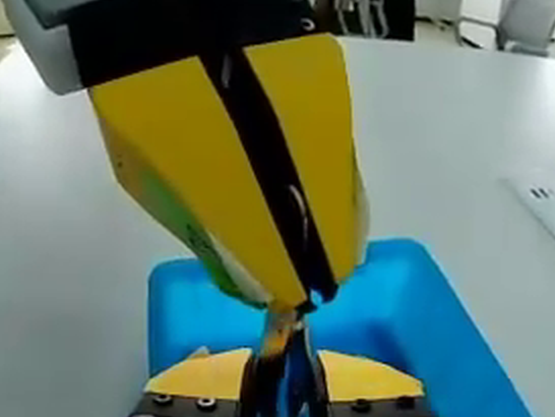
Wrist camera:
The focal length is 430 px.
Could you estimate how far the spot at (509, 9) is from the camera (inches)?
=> 80.5 in or so.
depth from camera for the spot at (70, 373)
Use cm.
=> I'd estimate 17.7 cm.
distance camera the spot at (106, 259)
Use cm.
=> That's 24.0 cm.
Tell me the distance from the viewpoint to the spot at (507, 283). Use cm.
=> 24.1 cm from the camera.
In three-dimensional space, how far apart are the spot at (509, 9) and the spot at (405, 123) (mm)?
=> 2288 mm or so.
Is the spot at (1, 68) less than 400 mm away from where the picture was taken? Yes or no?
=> no
